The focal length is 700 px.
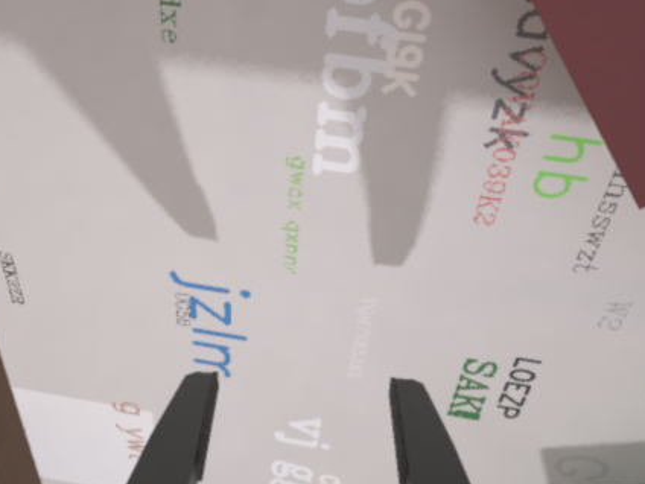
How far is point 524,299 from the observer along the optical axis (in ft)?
0.482

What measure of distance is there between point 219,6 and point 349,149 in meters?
0.034

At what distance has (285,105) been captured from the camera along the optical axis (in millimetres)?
126

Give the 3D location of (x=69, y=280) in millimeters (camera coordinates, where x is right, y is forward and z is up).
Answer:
(-60, 162, -9)

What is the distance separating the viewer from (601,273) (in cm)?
14.0

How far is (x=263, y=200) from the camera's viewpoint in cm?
14.0

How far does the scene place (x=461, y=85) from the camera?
119 millimetres

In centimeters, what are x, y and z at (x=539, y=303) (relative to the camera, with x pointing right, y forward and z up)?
(4.5, 14.7, -1.3)

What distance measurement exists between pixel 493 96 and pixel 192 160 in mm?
58

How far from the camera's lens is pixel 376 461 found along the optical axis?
0.191m

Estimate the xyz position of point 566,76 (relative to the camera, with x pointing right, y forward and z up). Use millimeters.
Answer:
(40, 116, 27)

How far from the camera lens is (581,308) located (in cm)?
14.6

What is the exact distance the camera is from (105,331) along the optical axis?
0.172 m

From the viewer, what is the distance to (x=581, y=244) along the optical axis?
13.6cm

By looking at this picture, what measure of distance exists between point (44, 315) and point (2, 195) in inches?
1.45
